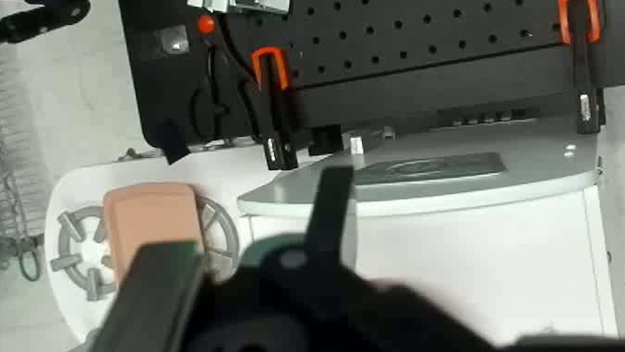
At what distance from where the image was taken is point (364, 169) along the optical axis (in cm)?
54.7

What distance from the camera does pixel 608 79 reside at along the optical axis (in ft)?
1.65

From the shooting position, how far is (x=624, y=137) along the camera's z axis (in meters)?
1.20

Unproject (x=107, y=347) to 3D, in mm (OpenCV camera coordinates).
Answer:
(-26, 22, 95)

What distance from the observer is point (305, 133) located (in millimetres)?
645

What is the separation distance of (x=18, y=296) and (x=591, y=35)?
168.9cm

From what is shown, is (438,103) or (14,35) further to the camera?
(14,35)

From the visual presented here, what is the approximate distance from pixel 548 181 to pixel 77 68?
4.677ft

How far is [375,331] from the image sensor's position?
91 millimetres

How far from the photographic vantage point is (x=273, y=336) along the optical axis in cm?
10.7

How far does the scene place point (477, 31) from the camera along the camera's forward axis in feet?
1.73

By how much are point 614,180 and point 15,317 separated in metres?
1.48

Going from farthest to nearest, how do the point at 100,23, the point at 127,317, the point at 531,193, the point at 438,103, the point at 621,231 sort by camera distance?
the point at 100,23, the point at 621,231, the point at 438,103, the point at 531,193, the point at 127,317

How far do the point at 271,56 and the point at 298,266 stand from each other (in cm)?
50.3

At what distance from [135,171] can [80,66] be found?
68.9 cm

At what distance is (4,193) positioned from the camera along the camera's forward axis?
5.805 ft

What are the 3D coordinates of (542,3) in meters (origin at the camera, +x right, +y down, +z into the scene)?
(0.179, -0.135, 0.502)

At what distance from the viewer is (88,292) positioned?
1102mm

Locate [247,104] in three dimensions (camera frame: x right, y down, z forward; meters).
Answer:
(-0.058, -0.067, 0.641)

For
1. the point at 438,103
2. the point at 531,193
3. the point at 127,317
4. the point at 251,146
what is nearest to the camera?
the point at 127,317

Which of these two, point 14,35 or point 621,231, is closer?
point 14,35

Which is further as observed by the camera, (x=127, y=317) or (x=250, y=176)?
(x=250, y=176)
